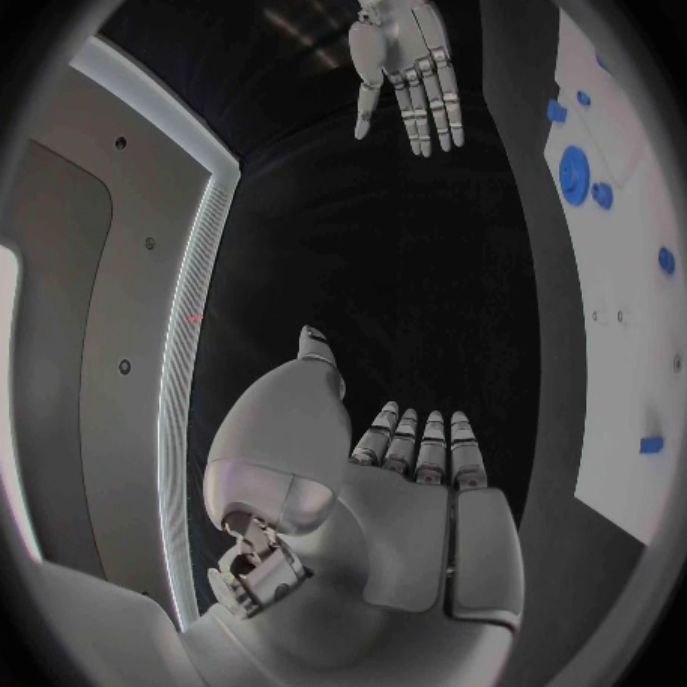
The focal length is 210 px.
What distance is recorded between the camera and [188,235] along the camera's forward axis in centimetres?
115.7

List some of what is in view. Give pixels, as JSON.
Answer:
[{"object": "large blue gear", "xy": [575, 175]}]

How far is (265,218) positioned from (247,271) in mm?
270

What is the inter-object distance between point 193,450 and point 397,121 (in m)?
1.91

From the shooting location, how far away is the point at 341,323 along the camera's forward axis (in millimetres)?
678

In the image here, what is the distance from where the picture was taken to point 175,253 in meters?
1.08

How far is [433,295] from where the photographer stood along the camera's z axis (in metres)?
0.55

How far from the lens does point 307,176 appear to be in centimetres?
93.2

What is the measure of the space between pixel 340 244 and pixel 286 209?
1.463 ft

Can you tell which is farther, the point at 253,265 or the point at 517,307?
the point at 253,265

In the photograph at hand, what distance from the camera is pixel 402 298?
1.938 ft

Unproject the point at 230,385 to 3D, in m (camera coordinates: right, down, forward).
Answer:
(-0.578, 0.172, 0.946)

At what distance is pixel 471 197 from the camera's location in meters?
0.53

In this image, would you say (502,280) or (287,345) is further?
(287,345)

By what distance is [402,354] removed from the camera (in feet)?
1.85

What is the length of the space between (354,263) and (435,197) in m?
0.34

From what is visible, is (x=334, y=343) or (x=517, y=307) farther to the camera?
(x=334, y=343)

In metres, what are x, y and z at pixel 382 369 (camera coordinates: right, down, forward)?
(0.113, 0.059, 0.584)
